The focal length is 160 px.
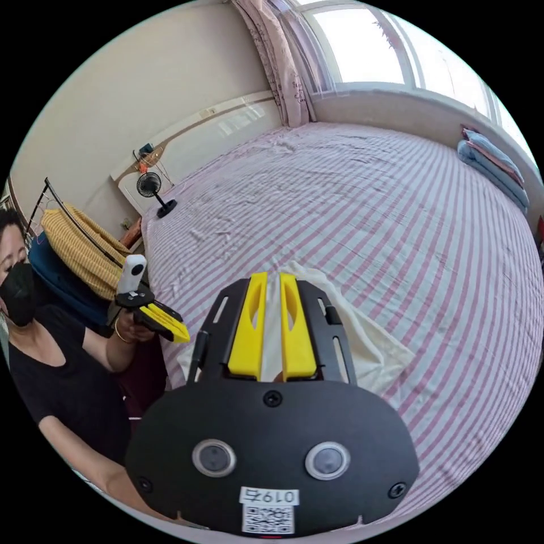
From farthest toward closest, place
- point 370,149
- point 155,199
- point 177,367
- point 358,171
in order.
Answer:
point 155,199
point 370,149
point 358,171
point 177,367

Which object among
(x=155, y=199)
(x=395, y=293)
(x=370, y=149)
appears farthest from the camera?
(x=155, y=199)

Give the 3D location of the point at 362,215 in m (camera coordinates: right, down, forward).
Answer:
(0.262, -0.180, 0.413)

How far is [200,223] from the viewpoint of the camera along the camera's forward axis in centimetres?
71.2

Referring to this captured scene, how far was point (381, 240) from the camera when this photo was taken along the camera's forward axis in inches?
13.68

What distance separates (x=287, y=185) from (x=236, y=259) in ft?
1.460

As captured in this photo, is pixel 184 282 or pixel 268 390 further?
pixel 184 282

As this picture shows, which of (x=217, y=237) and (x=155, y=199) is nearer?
(x=217, y=237)

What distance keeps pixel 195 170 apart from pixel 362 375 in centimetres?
201.0

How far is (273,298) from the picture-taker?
13.21 inches

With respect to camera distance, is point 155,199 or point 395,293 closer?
point 395,293

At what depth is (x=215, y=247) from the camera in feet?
1.814

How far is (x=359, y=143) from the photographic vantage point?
2.417 ft

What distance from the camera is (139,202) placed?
3.816 ft

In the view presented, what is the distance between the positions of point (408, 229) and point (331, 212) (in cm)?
23.6

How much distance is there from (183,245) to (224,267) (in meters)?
0.328

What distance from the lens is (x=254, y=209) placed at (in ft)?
2.015

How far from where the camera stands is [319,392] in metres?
0.046

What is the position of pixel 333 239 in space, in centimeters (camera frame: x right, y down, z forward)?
(15.6, -9.3, 39.6)

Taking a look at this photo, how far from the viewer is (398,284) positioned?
0.906 feet

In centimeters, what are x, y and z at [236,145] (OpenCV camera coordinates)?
(-45.8, -155.7, 150.2)

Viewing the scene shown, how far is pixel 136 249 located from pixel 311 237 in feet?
5.055

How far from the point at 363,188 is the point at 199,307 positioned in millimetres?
675
